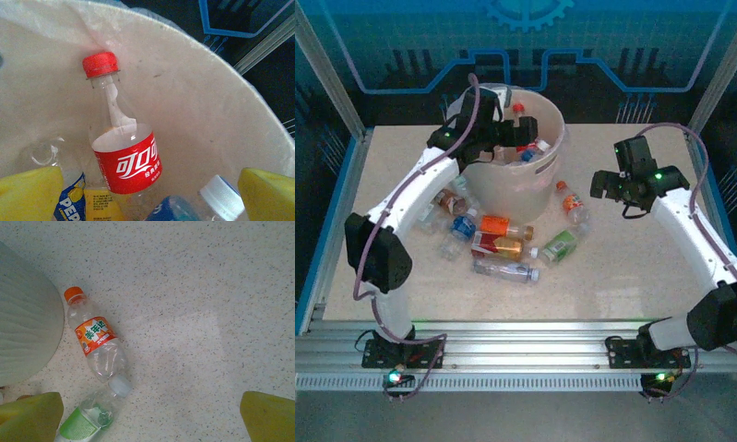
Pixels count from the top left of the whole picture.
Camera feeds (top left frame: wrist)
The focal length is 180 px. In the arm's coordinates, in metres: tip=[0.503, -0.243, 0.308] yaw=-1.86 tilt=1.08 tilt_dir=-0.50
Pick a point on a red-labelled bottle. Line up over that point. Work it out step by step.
Red-labelled bottle: at (124, 156)
Going straight down, the gripper lands at: (113, 196)
Error right in the image ~ 0.000 m
Error up in the image ~ 0.028 m
Image right, in the arm's axes = (cos(yaw), sin(yaw)) = (cos(-1.86), sin(-1.86)) = (-0.285, -0.958)
Image up, in the arm's axes = (-sin(yaw), cos(yaw)) = (0.958, -0.285)
Move = error right * image right + error up * image up = 0.000 * (-0.285, -0.958) + 0.028 * (0.958, -0.285) = (0.027, -0.008) m
New position = tip + move = (0.503, -0.243) + (0.027, -0.008) = (0.530, -0.251) m
Distance to move = sqrt(0.027**2 + (-0.008)**2) = 0.028 m
Lined up before the move (within 0.02 m)? 0.028 >= 0.02, so no
